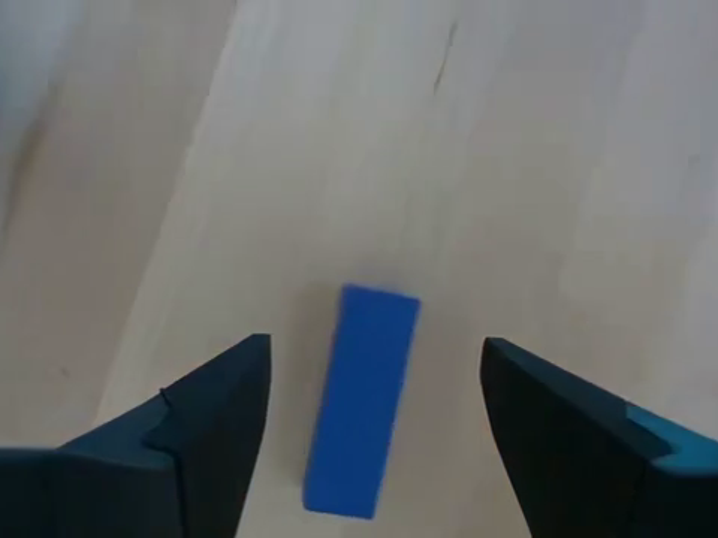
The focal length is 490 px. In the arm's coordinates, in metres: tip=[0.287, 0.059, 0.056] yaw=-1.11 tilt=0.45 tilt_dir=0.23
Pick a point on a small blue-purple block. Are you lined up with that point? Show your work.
Small blue-purple block: at (364, 401)
Where the gripper would land: (344, 344)
Offset right in the image ≈ 0.006 m
Offset up in the image ≈ -0.019 m
Image right, in the arm's axes = (cos(yaw), sin(yaw)) = (cos(-1.11), sin(-1.11)) = (0.445, -0.896)
Image up, in the arm's axes = (-sin(yaw), cos(yaw)) = (0.896, 0.445)
Move = offset right · image right + offset up · image up = 0.006 · (0.445, -0.896) + (-0.019) · (0.896, 0.445) = (-0.014, -0.014) m
Goal = tip + move = (0.287, 0.059) + (-0.014, -0.014) = (0.273, 0.045) m
Distance to move = √((-0.014)² + (-0.014)²) = 0.01980 m
Lined up (within 0.02 m)? 0.01980 < 0.02, so yes
